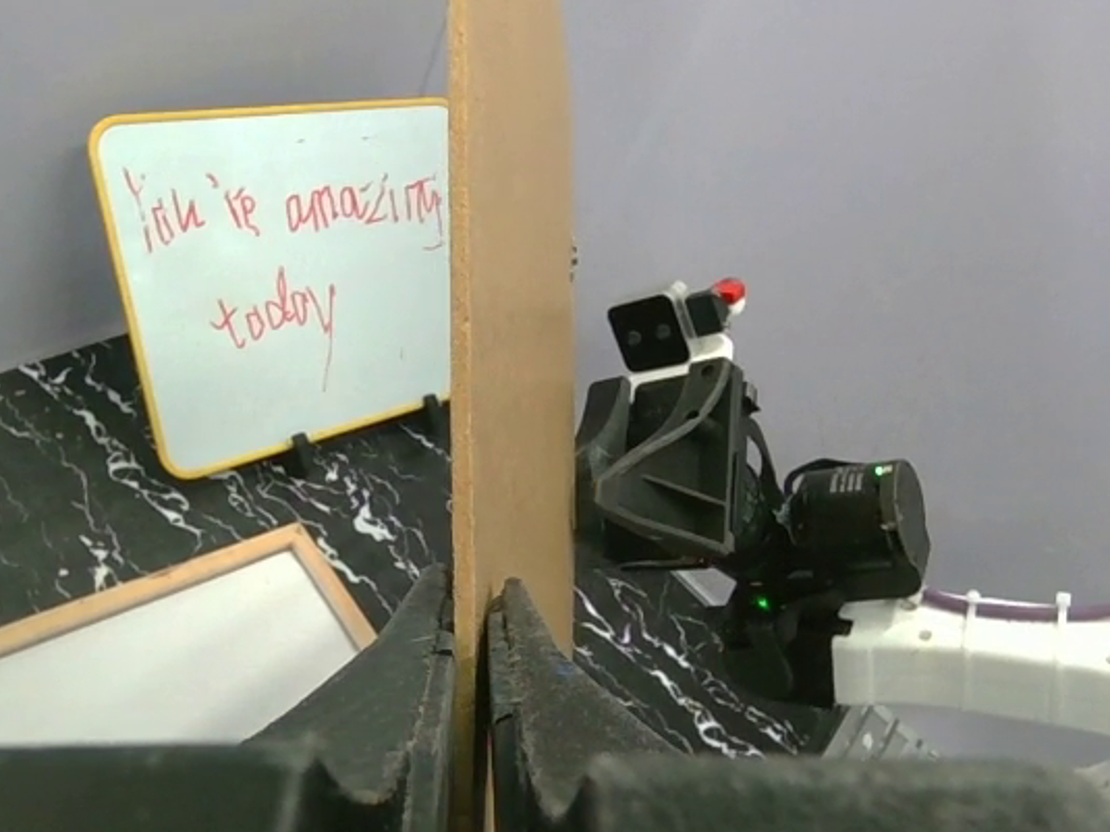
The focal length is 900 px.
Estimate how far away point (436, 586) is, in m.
0.136
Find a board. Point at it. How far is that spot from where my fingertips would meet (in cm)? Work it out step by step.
Where the fingertips would meet: at (471, 595), depth ≈ 14.9 cm
Board: at (272, 208), depth ≈ 73.7 cm
Ahead = object depth − fingertip depth = 73.7 − 14.9 = 58.8 cm
Right of the fingertips ≈ -17.3 cm
Down from the fingertips ≈ -24.8 cm
Straight-line distance = √(ahead² + right² + down²) = √(58.8² + (-17.3)² + (-24.8)²) = 66.1 cm
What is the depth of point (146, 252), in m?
0.677
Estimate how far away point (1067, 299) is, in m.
0.650
